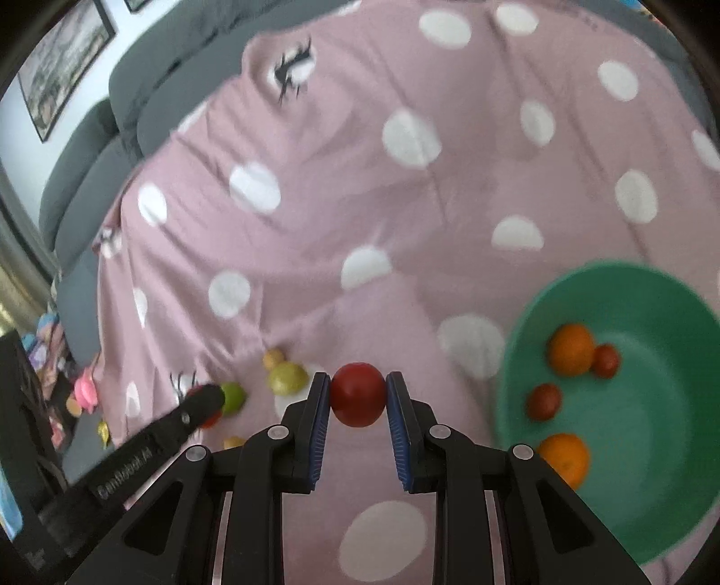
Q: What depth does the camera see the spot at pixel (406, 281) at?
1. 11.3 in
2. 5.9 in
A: 1.
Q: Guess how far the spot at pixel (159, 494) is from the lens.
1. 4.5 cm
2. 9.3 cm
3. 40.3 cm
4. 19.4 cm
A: 1.
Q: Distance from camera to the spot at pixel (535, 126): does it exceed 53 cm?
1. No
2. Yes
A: 1.
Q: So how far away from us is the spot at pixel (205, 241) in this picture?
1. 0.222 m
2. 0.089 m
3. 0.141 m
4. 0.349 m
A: 4.
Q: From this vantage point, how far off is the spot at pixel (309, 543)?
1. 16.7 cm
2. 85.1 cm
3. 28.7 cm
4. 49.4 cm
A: 1.
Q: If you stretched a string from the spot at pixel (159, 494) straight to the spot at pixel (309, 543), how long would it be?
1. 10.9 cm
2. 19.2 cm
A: 2.
